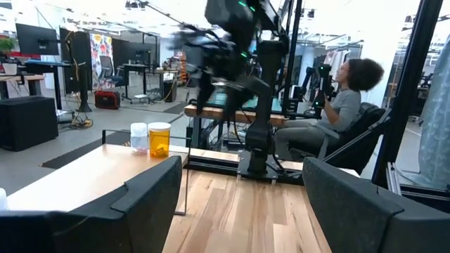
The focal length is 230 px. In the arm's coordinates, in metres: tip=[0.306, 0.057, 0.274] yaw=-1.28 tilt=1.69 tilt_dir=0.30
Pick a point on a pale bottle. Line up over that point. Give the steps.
Pale bottle: at (140, 138)
Going straight down, the gripper lands: below the picture
Error right in the picture: about -0.188 m
Error up in the picture: about 0.365 m
Picture right, in the arm's axes = (cos(yaw), sin(yaw)) = (cos(-1.28), sin(-1.28)) = (0.287, -0.958)
Picture up, in the arm's axes = (-sin(yaw), cos(yaw)) = (0.958, 0.287)
Move = error right * picture right + error up * picture up = -0.188 * (0.287, -0.958) + 0.365 * (0.958, 0.287) = (0.296, 0.285) m
New position = tip + move = (0.306, 0.057) + (0.296, 0.285) = (0.602, 0.342) m
Length of the move = sqrt(0.296^2 + 0.285^2) = 0.411 m
Already lined up (within 0.02 m)? 0.411 >= 0.02, so no
